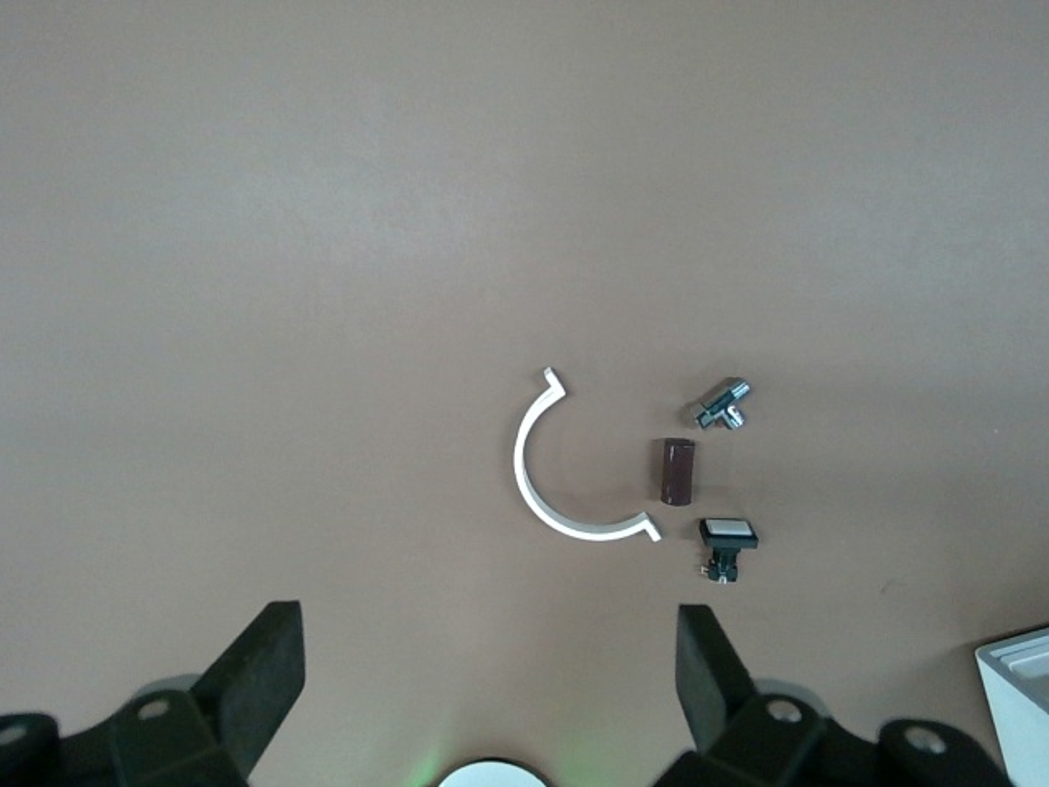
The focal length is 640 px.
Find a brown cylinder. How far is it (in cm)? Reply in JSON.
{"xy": [679, 451], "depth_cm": 60.6}
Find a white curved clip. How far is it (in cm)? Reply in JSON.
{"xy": [640, 523], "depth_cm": 62.1}
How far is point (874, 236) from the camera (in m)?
0.579
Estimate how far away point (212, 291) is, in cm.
61.9
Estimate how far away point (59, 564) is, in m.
0.682
